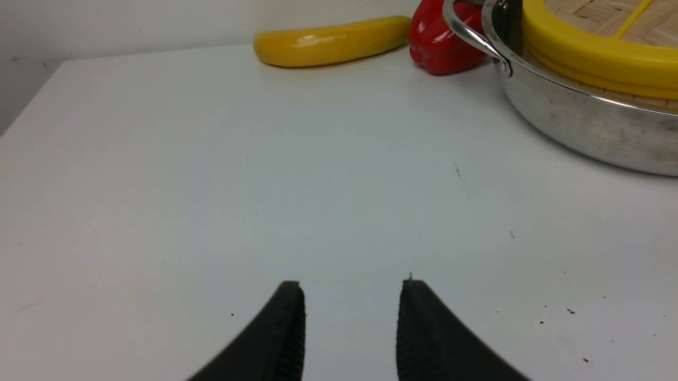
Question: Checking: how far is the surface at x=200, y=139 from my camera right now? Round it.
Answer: 41 centimeters.

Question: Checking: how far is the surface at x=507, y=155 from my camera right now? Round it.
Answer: 36 centimeters.

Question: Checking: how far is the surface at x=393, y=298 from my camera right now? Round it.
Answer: 28 centimeters.

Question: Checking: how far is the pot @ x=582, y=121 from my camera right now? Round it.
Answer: 31 centimeters.

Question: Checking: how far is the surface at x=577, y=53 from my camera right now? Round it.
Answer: 31 centimeters.

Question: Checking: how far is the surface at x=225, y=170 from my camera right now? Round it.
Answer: 37 centimeters.

